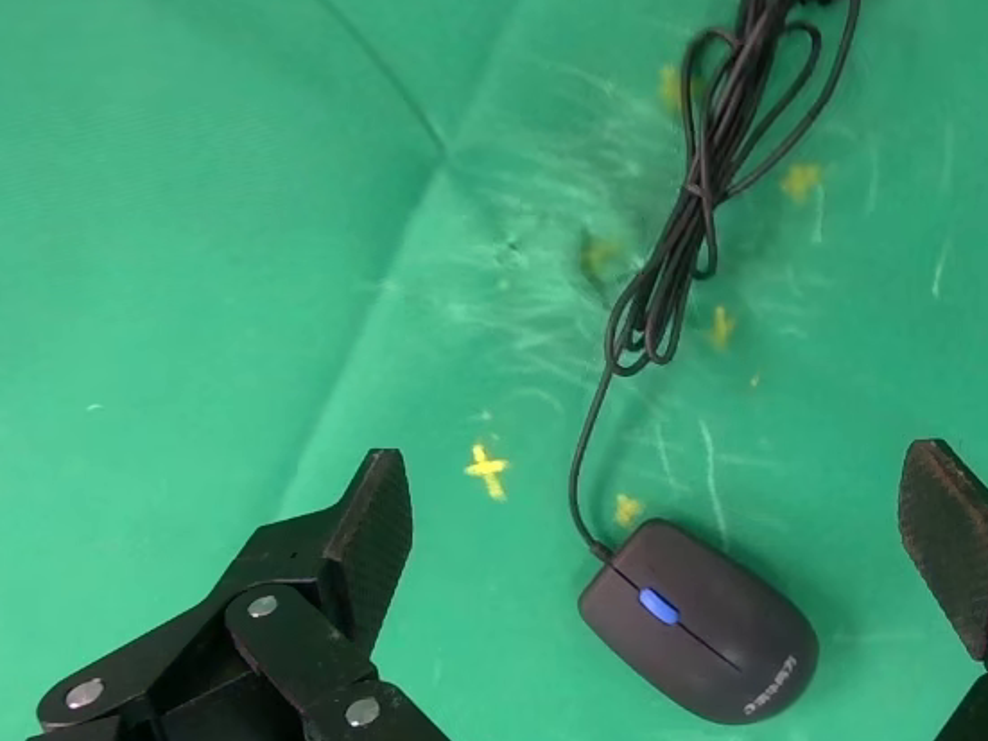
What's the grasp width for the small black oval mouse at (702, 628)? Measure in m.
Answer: 0.060 meters.
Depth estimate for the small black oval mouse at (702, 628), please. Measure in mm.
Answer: 305 millimeters.
